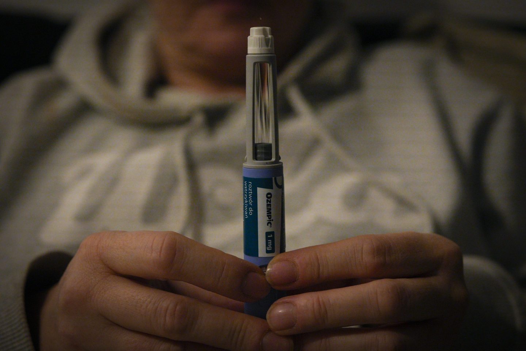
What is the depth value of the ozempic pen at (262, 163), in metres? 0.270
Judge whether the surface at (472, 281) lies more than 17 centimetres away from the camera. Yep
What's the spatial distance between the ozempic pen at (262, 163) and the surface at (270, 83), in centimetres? 3.5
